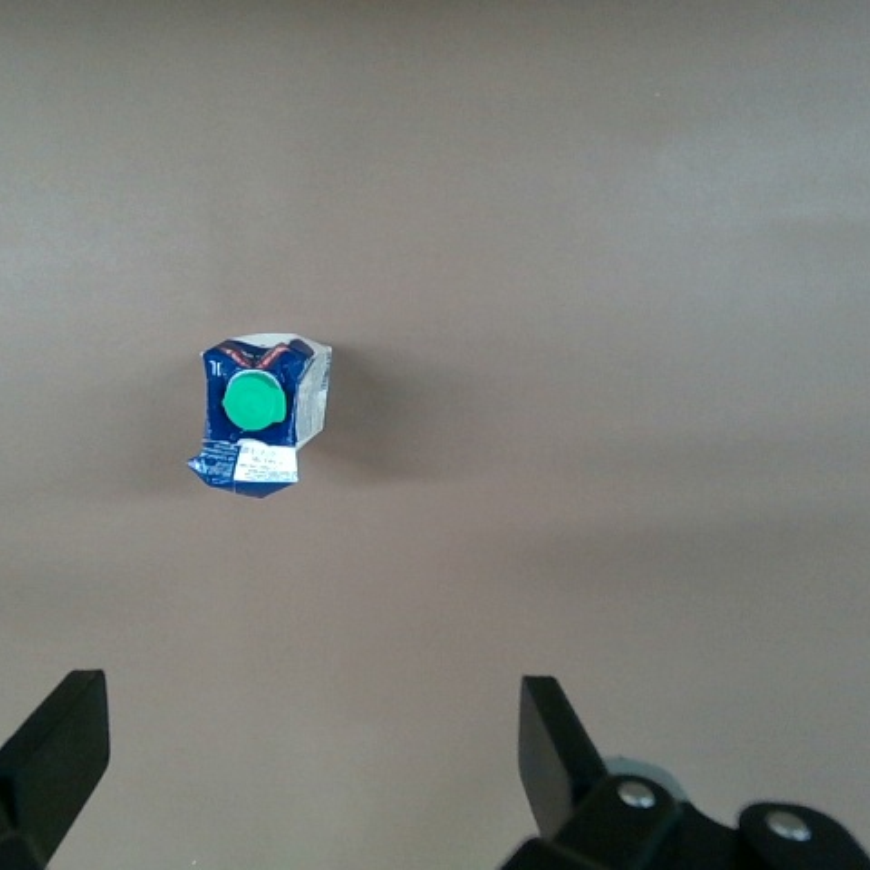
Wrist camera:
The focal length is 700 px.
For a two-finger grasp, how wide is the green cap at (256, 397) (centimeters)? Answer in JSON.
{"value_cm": 3.4}

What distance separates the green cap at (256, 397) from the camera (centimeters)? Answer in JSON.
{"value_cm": 38.3}

